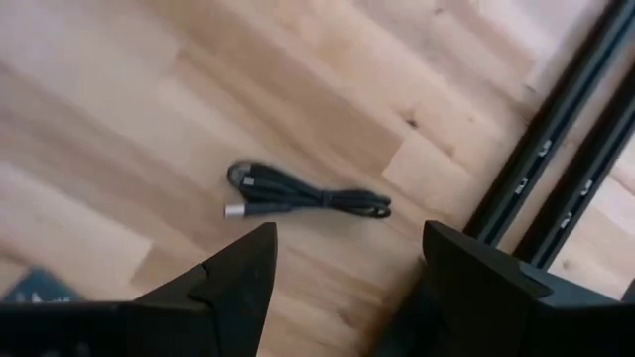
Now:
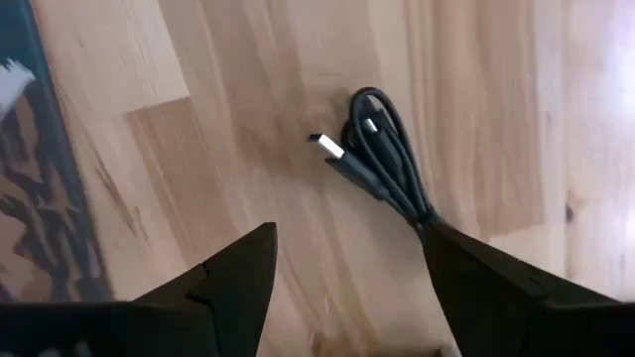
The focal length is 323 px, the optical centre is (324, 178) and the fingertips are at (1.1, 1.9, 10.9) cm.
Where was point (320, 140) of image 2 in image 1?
[227, 211]
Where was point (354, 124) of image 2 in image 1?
[239, 187]
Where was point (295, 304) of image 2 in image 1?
[308, 304]
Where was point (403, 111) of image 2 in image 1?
[262, 154]
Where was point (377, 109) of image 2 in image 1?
[248, 169]
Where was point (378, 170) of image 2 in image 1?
[272, 199]
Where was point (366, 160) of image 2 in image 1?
[261, 199]
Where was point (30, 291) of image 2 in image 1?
out of view
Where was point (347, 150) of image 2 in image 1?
[247, 202]
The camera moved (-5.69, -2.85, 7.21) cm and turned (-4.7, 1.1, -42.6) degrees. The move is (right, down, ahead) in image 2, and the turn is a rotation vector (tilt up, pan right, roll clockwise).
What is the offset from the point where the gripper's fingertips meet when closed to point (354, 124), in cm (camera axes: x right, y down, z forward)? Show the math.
In image 1: (239, 187)
Lens distortion: small
Without the rotation = (239, 187) rotated by (4.7, -1.1, 42.6) degrees = (258, 100)
Parallax in x = 258 - 354 = -96 px
Pixels from centre = 258 - 324 = -66 px
Depth = (focal length · move right - pixels from centre · move ahead) / parallax = (323 · (-5.69) - (-66) · 7.21) / (-96) = (-1837.87 - (-475.86)) / (-96) = -1362.01 / (-96) = 14.2 cm
Right of the camera = (x - centre x) · depth / focal length = (354 - 324) · 14.2 / 323 = 1.3 cm
Down from the camera = (y - centre y) · depth / focal length = (124 - 178) · 14.2 / 323 = -2.4 cm
From the fingertips = (right, down, depth) - fingertips = (1.3, -2.4, 14.2) - (1.1, 1.9, 10.9) = (0.2, -4.3, 3.3) cm
If I closed now, would that point be between the fingertips? no
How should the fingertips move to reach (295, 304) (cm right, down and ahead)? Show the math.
In image 1: (308, 304)
Lens distortion: small
Without the rotation = (308, 304) rotated by (4.7, -1.1, 42.6) degrees = (233, 232)
Parallax in y = 232 - 304 = -72 px
Pixels from centre = 232 - 178 = 54 px
Depth = (focal length · move down - pixels from centre · move ahead) / parallax = (323 · (-2.85) - 54 · 7.21) / (-72) = (-920.55 - 389.34) / (-72) = -1309.89 / (-72) = 18.2 cm
Right of the camera = (x - centre x) · depth / focal length = (295 - 324) · 18.2 / 323 = -1.6 cm
Down from the camera = (y - centre y) · depth / focal length = (304 - 178) · 18.2 / 323 = 7.1 cm
From the fingertips = (right, down, depth) - fingertips = (-1.6, 7.1, 18.2) - (1.1, 1.9, 10.9) = (-2.7, 5.2, 7.3) cm
If I closed now, would that point be between the fingertips? no
